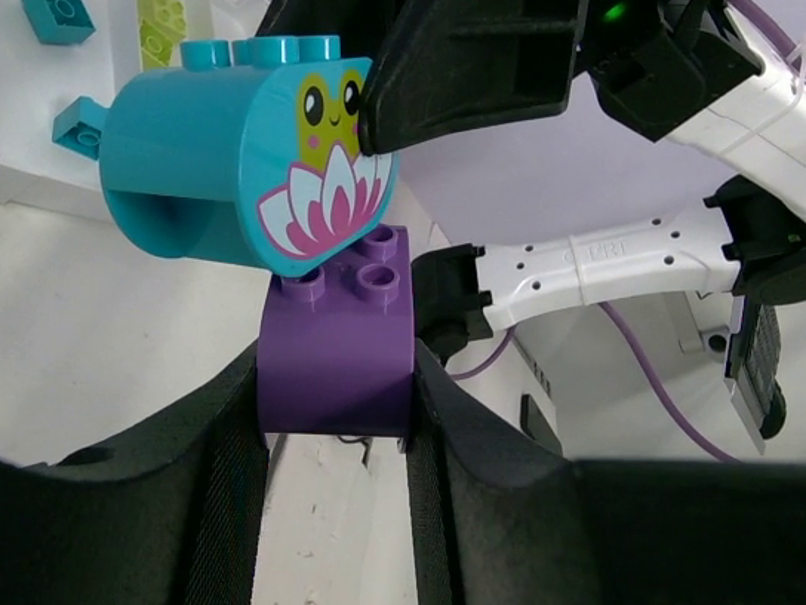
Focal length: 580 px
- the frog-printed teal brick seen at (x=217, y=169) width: 51 millimetres
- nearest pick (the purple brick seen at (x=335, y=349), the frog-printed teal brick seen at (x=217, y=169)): The frog-printed teal brick
